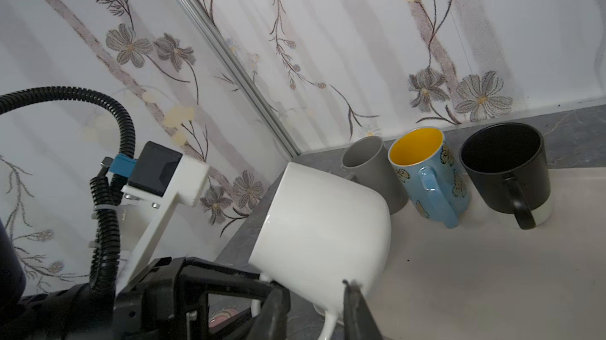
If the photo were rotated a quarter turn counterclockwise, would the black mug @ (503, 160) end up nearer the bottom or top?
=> Top.
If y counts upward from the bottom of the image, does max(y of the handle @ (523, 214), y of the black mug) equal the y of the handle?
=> No.
